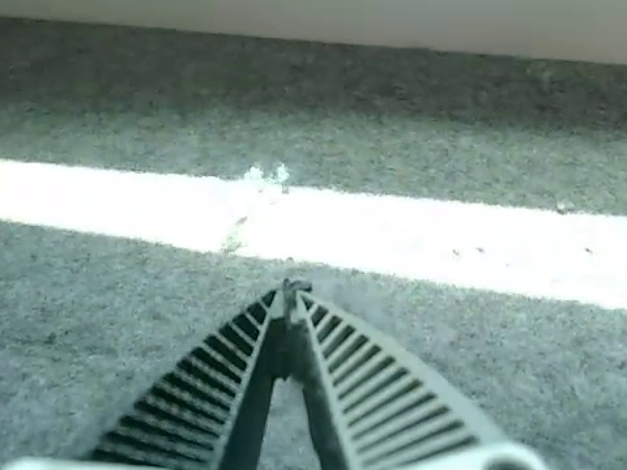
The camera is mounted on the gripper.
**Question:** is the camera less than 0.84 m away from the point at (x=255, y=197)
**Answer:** yes

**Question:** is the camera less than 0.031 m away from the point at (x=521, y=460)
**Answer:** no

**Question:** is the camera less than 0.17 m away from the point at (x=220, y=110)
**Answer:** no

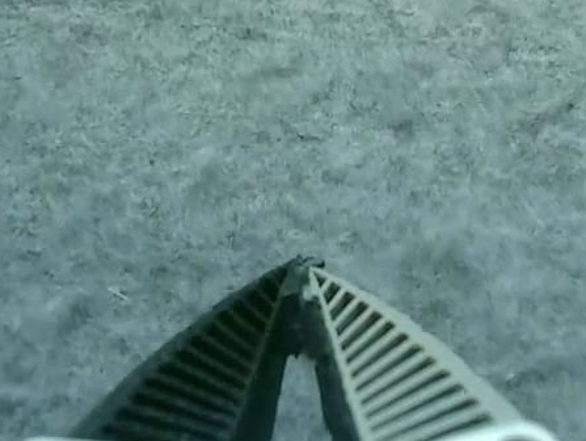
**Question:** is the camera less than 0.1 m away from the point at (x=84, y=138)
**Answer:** no

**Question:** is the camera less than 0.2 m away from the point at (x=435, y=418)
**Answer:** yes

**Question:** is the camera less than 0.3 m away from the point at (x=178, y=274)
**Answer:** yes

